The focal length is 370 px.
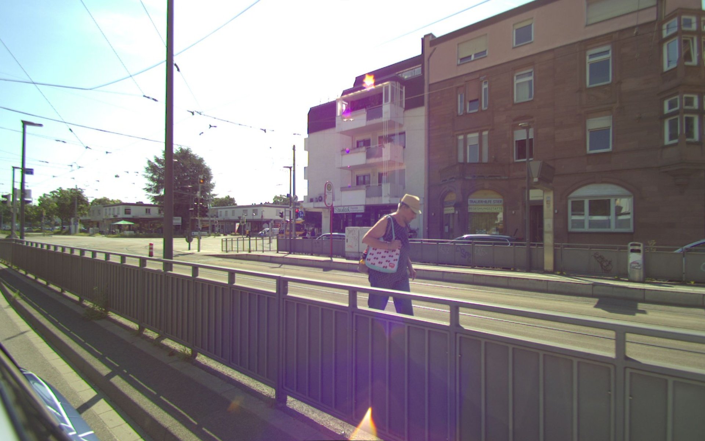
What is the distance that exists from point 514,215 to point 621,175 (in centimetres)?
539

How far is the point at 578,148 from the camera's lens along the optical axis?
19.5m

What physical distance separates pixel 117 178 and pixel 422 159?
4001cm

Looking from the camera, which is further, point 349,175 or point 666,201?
point 349,175

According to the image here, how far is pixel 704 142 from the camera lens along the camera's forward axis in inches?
641

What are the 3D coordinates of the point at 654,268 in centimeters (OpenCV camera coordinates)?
(831, 129, 992)

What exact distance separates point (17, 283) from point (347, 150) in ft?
71.2

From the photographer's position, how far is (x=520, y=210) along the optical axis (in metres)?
21.4

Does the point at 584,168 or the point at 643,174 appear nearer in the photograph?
the point at 643,174

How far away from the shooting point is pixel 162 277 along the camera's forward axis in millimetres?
9593

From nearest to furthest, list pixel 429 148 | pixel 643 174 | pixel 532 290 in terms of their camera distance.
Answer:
1. pixel 532 290
2. pixel 643 174
3. pixel 429 148

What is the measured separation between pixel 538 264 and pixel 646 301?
3748mm

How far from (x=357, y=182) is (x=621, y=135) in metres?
17.3

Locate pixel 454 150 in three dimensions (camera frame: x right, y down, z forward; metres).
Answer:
(7.10, -4.40, 24.22)

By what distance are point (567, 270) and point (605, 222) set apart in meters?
10.2

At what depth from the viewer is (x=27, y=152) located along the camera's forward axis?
37.7 ft

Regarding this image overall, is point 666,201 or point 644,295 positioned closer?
point 644,295

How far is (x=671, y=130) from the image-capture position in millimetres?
17270

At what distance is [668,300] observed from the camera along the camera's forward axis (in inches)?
316

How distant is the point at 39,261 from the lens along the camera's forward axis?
9.06 metres

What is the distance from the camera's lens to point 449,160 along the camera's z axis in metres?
24.4

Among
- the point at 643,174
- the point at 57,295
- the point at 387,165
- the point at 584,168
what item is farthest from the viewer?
the point at 387,165

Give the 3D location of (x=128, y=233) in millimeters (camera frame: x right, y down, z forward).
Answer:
(-43019, 2671, 72008)
